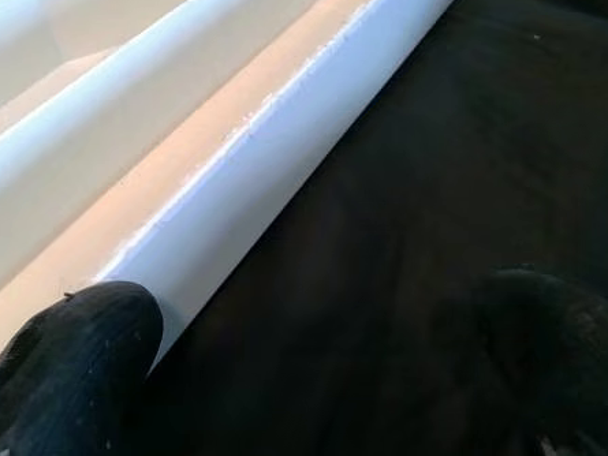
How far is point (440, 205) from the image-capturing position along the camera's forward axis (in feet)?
0.452

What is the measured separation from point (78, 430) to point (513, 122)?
138 millimetres

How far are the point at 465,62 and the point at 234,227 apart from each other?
11.2 centimetres

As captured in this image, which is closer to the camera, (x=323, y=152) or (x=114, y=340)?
(x=114, y=340)

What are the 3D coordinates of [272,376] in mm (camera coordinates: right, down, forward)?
(-6, 30, 109)

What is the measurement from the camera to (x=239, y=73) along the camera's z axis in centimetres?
17.1

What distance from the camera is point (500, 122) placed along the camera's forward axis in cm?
15.8

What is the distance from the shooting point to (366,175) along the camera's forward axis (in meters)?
0.143

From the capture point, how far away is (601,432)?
0.068m

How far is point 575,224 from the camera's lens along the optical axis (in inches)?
5.06

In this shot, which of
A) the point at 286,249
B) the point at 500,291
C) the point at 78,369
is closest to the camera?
the point at 78,369

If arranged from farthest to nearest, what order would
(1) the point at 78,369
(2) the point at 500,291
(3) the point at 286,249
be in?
(3) the point at 286,249
(2) the point at 500,291
(1) the point at 78,369

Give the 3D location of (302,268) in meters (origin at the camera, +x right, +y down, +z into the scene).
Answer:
(0.000, 0.009, 0.125)

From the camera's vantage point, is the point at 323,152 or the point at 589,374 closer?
the point at 589,374

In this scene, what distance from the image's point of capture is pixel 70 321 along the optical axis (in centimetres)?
7.3

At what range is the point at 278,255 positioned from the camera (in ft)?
0.415

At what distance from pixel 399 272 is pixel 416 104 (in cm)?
6.3

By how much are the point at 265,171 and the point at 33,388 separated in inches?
2.63

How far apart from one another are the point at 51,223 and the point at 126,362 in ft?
0.216

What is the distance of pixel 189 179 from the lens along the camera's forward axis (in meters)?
0.101

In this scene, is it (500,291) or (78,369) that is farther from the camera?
(500,291)

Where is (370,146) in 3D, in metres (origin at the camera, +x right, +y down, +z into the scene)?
(0.018, -0.022, 0.150)

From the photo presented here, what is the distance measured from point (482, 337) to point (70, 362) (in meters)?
0.067
